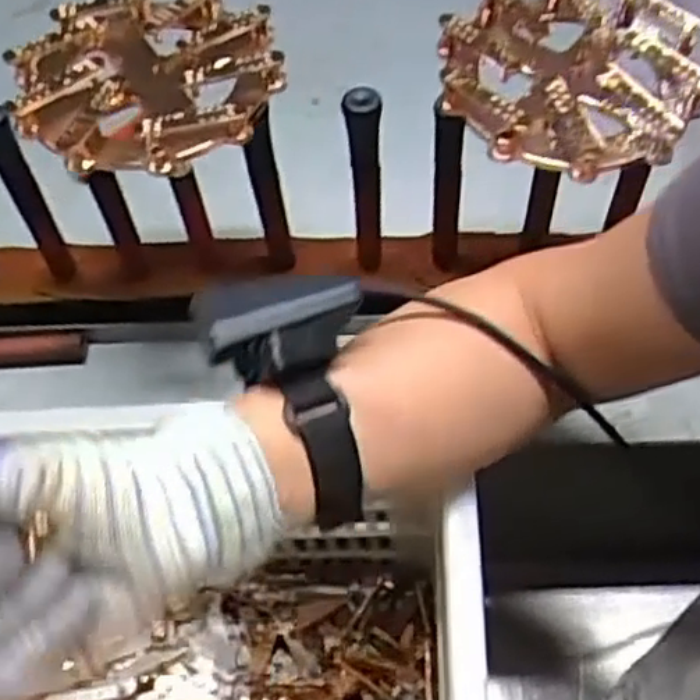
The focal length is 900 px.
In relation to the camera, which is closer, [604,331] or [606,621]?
[604,331]

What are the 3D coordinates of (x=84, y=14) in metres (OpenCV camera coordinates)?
(-0.142, -0.180, 0.489)

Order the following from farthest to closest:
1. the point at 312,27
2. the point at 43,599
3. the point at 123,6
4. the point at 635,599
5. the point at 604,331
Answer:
the point at 312,27
the point at 635,599
the point at 123,6
the point at 604,331
the point at 43,599

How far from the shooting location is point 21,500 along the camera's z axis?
0.310m

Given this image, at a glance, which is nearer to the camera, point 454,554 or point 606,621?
point 454,554

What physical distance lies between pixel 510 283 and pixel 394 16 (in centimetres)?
68.2

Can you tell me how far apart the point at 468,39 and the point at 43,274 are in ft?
1.044

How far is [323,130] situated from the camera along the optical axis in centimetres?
72.2

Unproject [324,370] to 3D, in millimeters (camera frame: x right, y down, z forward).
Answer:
(-11, 9, 391)

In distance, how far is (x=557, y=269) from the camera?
0.421m

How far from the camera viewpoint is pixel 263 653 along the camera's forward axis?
2.002ft

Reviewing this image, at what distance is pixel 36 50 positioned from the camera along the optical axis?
475 mm

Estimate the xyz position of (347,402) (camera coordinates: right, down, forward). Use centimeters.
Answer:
(-0.1, 2.2, 38.7)

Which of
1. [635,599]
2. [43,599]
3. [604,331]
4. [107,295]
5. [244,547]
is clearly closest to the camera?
[43,599]

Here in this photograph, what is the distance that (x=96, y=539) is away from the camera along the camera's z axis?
0.327 meters

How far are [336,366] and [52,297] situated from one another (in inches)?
11.18

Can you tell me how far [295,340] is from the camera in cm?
38.5

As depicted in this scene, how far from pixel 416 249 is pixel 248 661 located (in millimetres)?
294

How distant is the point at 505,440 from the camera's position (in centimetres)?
42.0

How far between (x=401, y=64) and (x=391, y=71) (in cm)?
1.4

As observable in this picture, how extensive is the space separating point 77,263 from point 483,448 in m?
0.325

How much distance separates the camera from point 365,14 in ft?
3.317

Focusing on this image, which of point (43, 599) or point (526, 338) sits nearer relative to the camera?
point (43, 599)
